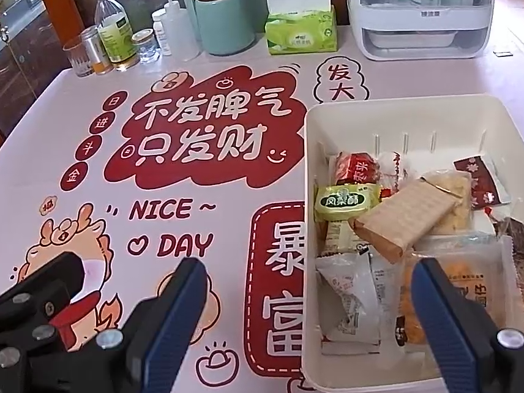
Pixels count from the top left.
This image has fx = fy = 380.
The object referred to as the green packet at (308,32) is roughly 0.130 m long.
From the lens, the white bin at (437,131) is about 0.454 m away.
